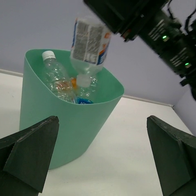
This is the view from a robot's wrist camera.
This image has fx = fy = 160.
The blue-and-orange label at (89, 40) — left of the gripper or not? yep
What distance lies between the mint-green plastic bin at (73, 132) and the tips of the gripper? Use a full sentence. The straight-line distance between the gripper tips and the mint-green plastic bin at (73, 132) is 21.0 centimetres.
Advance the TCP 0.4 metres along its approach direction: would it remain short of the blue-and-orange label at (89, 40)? nope
